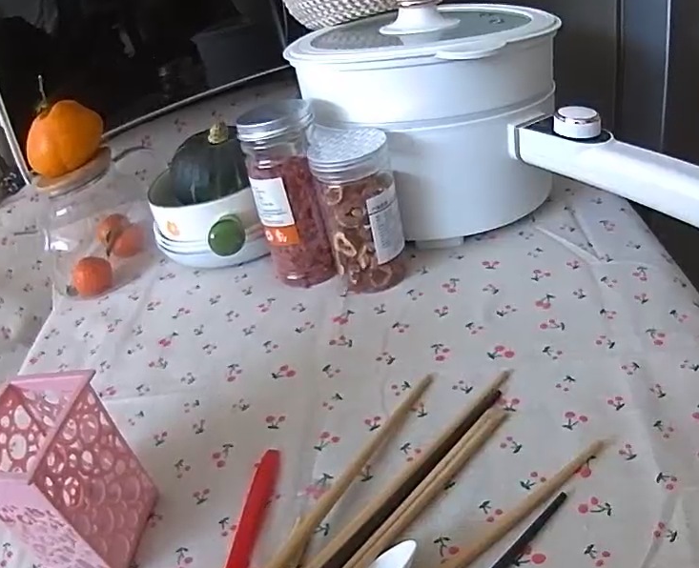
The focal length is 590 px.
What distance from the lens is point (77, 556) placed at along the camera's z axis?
0.283 meters

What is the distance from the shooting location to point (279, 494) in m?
0.322

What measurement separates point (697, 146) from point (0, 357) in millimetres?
909

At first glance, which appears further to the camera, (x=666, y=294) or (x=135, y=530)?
(x=666, y=294)

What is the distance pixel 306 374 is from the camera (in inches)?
15.85

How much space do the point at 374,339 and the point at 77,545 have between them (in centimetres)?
24.2

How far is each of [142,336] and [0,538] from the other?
20.8cm

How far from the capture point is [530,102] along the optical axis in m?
0.440

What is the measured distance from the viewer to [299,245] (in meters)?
0.474

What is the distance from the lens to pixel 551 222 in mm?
504

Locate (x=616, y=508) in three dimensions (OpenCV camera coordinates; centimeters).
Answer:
(13.6, 11.3, 26.3)

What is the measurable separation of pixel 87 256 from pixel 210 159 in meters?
0.167

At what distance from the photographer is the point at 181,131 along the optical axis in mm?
713

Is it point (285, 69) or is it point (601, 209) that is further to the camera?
point (285, 69)

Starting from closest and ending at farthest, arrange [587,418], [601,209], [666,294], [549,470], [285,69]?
1. [549,470]
2. [587,418]
3. [666,294]
4. [601,209]
5. [285,69]

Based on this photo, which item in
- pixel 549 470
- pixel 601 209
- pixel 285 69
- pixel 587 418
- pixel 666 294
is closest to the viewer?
pixel 549 470

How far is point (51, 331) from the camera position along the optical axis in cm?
53.6

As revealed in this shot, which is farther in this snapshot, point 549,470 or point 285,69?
point 285,69

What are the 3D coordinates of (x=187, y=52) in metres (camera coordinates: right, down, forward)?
(-0.199, -0.280, 0.648)

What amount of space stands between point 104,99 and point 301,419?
47.7 cm

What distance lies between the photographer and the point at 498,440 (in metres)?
0.320

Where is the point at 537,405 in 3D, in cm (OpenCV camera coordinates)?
(11.3, 7.2, 33.6)

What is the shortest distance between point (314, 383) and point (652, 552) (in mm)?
241
